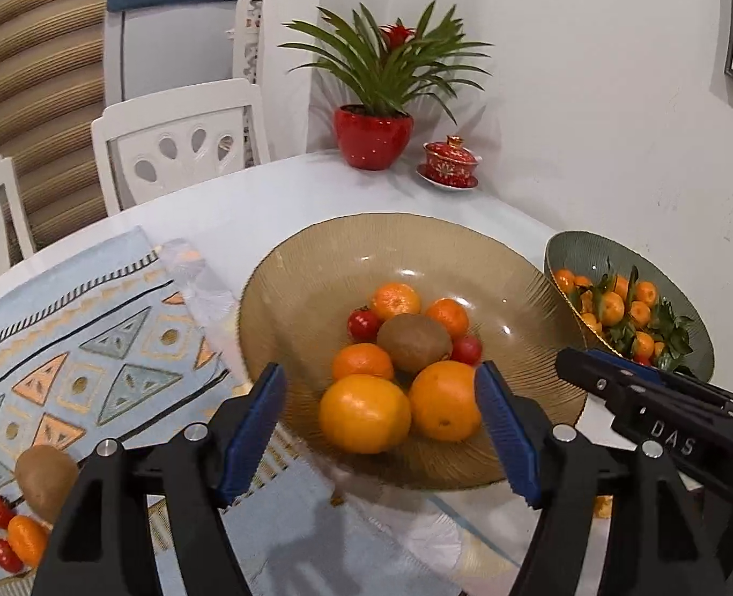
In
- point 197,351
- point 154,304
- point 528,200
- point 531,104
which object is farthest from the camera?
point 528,200

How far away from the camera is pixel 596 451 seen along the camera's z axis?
0.204 feet

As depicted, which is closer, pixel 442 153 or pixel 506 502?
pixel 506 502

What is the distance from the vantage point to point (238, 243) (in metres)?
0.383

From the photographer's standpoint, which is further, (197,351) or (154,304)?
(154,304)

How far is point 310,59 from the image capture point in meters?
0.523

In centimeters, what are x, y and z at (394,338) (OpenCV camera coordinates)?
(2.1, 3.1, 25.0)

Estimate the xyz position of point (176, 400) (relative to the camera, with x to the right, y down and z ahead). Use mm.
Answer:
(-144, 78, 213)

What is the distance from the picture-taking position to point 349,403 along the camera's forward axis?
185 millimetres

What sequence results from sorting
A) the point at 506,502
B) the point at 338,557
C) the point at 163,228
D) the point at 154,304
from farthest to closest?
the point at 163,228
the point at 154,304
the point at 506,502
the point at 338,557

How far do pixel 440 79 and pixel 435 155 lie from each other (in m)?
0.186

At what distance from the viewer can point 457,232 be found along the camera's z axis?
0.333 meters

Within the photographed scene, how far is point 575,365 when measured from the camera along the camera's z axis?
147 mm

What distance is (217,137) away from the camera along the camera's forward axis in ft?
1.861

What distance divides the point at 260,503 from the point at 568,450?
182mm

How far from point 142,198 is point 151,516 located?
21.91 inches

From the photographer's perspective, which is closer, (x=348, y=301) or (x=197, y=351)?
(x=197, y=351)

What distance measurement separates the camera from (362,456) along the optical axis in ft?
0.610

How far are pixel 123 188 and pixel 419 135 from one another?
61.8cm

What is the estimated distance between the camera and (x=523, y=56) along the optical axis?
0.420m

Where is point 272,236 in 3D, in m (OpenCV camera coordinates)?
(-0.119, -0.076, 0.402)

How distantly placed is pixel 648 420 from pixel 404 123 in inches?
23.31

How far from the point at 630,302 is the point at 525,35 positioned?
0.480 m
